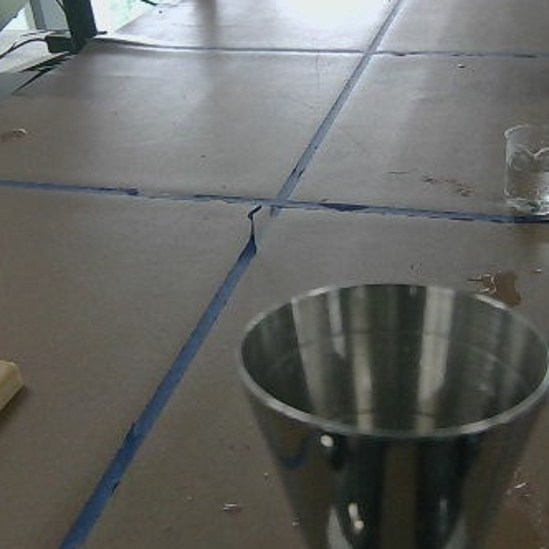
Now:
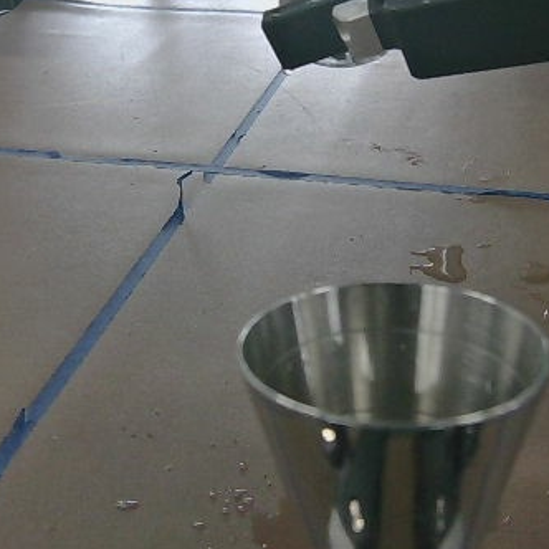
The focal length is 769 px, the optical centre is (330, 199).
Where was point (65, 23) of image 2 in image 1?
[128, 66]
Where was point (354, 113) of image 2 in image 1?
[405, 147]
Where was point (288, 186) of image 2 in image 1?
[349, 217]
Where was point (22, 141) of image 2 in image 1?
[101, 180]
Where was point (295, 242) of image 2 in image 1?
[360, 270]
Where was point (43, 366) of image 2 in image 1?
[145, 386]
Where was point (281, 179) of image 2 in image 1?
[343, 211]
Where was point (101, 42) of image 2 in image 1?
[164, 83]
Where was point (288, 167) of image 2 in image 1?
[348, 200]
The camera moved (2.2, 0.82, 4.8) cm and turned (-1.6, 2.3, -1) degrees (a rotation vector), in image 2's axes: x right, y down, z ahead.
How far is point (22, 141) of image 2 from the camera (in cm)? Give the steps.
Same point in image 1: (101, 180)
Lens distortion: small
With the camera's turn undone = (101, 180) rotated by (1.6, -2.3, 1) degrees = (67, 154)
Parallax in x = 67 - 22 = 45 px
Pixels from centre = 67 - 330 = -263 px
Depth = (focal length * move right - pixels from centre * move ahead) / parallax = (769 * 2.2 - (-263) * 4.8) / 45 = (1691.8 - (-1262.4)) / 45 = 2954.2 / 45 = 65.6 cm
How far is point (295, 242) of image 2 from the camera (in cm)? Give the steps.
Same point in image 1: (360, 270)
Lens distortion: small
With the camera's turn undone = (360, 270) rotated by (1.6, -2.3, 1) degrees = (328, 249)
Parallax in x = 328 - 295 = 33 px
Pixels from centre = 328 - 330 = -2 px
Depth = (focal length * move right - pixels from centre * move ahead) / parallax = (769 * 2.2 - (-2) * 4.8) / 33 = (1691.8 - (-9.6)) / 33 = 1701.4 / 33 = 51.6 cm
